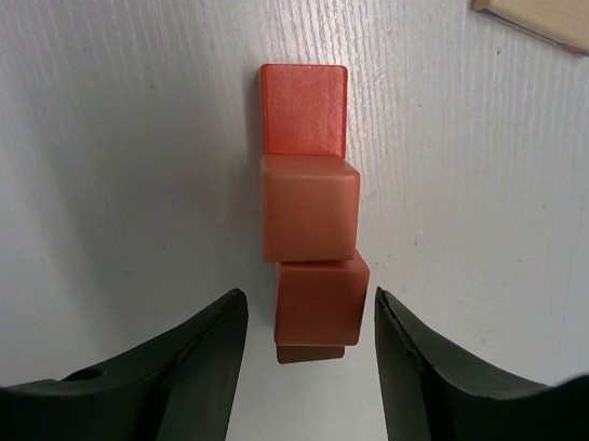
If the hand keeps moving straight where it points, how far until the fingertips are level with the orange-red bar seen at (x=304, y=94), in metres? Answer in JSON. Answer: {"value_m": 0.052}
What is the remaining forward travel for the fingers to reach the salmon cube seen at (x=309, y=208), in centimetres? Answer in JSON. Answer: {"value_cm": 1.1}
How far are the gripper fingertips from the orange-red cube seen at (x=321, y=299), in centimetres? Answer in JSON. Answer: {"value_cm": 1.0}
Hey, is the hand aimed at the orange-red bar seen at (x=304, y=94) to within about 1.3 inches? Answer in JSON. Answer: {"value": false}
